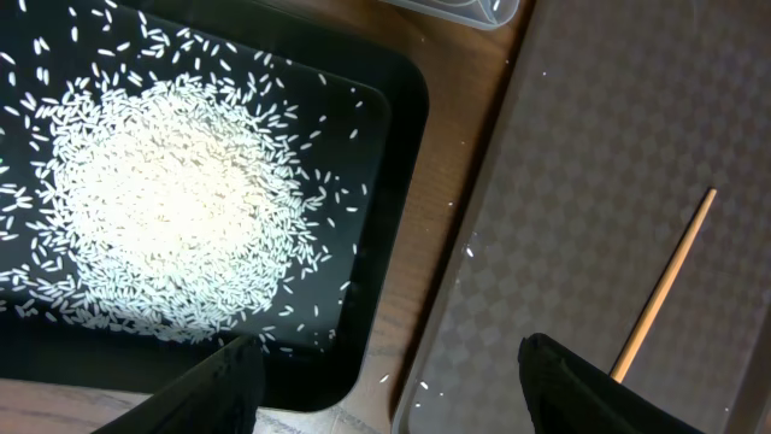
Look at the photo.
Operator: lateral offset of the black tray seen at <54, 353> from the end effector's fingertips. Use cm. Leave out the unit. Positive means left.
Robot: 17
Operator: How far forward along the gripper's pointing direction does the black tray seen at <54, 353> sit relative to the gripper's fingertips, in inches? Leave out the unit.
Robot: 3
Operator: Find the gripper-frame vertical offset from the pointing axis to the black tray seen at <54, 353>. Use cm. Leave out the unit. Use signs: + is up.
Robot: -7
